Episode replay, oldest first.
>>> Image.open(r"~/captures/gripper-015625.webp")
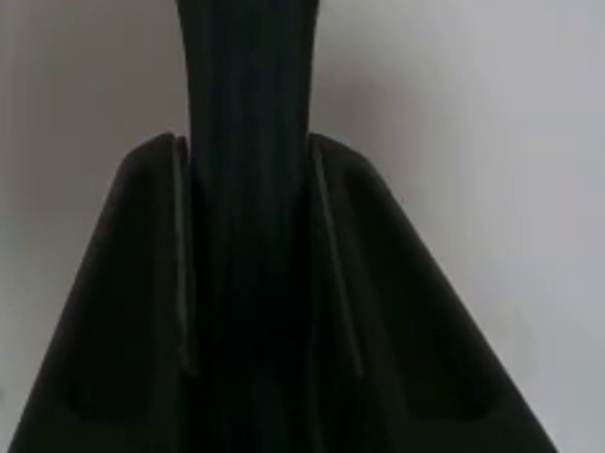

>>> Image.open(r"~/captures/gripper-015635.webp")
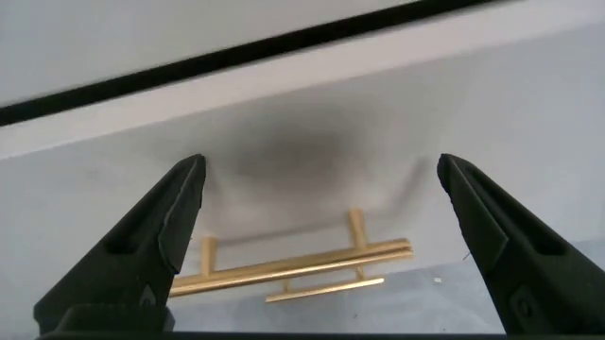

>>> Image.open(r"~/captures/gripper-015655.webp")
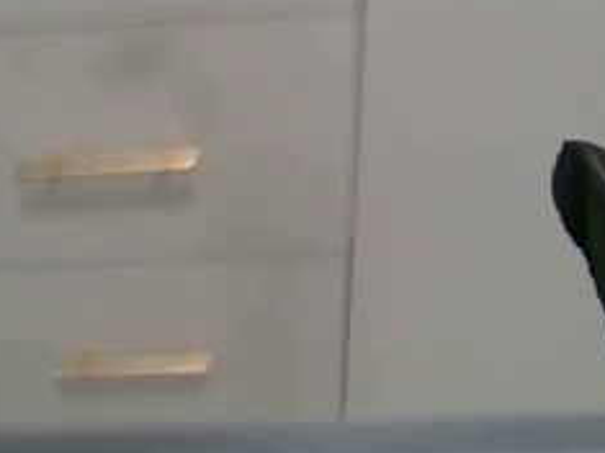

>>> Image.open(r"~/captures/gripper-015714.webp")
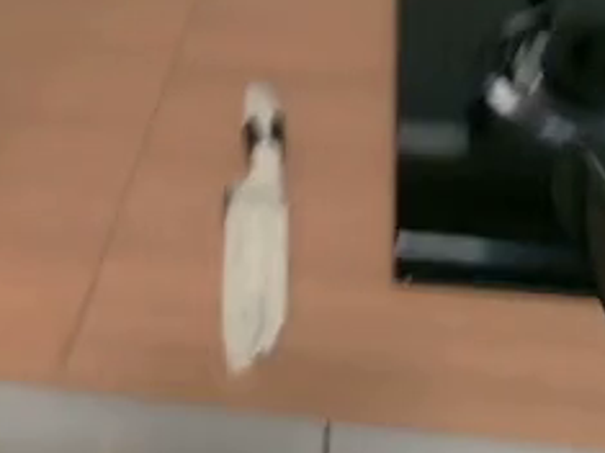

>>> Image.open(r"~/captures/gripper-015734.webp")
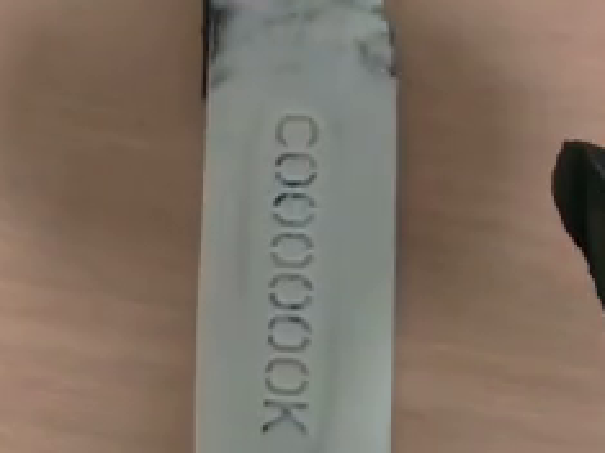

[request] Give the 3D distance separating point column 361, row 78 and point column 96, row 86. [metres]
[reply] 0.071
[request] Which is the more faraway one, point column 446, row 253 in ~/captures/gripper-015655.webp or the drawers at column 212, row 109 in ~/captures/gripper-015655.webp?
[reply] point column 446, row 253 in ~/captures/gripper-015655.webp
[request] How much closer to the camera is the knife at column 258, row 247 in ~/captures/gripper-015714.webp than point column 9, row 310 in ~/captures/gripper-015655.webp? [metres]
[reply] 0.290
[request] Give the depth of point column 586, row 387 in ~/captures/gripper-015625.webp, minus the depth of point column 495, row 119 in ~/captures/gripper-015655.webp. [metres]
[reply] -0.571
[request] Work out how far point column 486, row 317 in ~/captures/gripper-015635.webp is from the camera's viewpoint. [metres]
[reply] 0.502
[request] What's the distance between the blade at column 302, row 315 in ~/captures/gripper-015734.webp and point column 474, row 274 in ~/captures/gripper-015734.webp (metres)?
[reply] 0.047
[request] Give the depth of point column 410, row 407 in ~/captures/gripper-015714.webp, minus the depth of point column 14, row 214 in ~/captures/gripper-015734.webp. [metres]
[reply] 0.287
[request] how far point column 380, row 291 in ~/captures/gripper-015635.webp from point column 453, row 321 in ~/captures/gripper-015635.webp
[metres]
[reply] 0.130
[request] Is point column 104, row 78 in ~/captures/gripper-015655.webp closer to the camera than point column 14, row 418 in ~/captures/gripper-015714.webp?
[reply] No.
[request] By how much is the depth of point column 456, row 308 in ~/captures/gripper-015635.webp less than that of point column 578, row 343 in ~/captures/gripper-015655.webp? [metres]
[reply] 0.445
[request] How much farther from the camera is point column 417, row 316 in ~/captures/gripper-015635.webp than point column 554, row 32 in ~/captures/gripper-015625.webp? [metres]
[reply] 0.328
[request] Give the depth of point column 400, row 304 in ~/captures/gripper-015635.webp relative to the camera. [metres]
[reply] 0.575
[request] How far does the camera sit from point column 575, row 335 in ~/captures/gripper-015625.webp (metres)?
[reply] 0.217
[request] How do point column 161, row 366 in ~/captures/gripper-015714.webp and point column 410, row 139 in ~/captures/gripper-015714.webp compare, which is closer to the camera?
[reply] point column 161, row 366 in ~/captures/gripper-015714.webp
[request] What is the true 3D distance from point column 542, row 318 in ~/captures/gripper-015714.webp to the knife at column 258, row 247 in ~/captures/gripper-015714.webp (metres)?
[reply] 0.177
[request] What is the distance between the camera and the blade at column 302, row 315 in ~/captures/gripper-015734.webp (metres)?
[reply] 0.197
